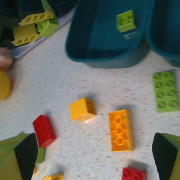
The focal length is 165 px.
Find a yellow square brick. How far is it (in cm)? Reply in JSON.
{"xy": [82, 109], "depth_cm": 30.3}
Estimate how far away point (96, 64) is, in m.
0.305
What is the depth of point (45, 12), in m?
0.225
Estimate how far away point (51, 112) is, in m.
0.389
